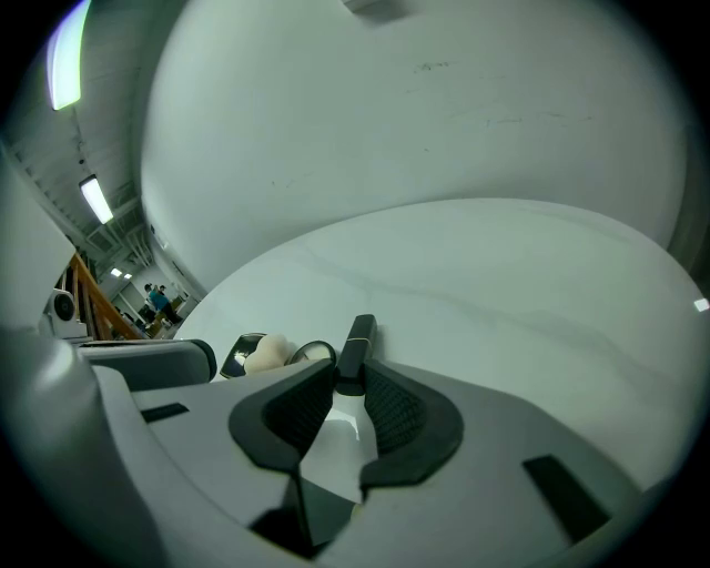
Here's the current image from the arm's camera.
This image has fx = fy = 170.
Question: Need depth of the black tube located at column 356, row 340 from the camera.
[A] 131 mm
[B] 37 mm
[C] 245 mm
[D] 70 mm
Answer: [A]

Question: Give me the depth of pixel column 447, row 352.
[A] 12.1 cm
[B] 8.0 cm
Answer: [A]

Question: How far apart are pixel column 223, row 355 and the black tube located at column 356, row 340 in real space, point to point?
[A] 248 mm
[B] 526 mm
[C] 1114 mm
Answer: [A]

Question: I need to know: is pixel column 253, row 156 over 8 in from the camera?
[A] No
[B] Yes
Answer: [B]

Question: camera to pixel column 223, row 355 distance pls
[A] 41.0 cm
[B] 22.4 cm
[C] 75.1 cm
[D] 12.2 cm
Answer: [B]

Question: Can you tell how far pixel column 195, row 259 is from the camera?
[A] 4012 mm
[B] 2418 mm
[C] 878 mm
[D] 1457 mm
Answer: [D]

